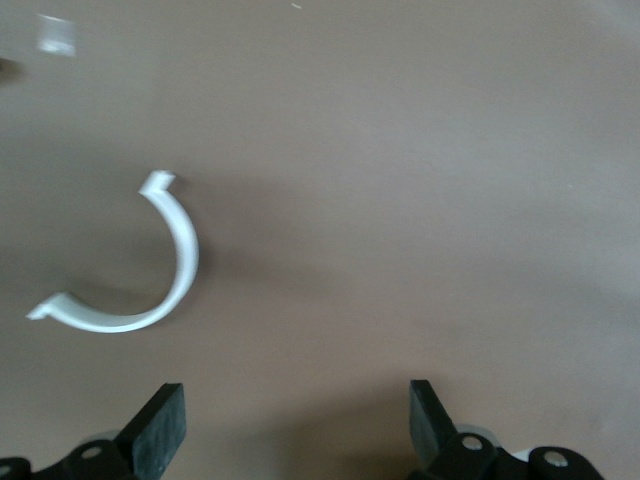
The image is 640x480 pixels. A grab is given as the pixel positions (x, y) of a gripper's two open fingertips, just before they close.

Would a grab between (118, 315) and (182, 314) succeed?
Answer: No

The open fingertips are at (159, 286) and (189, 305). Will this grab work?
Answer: Yes

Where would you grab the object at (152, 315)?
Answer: [[158, 289], [185, 310]]

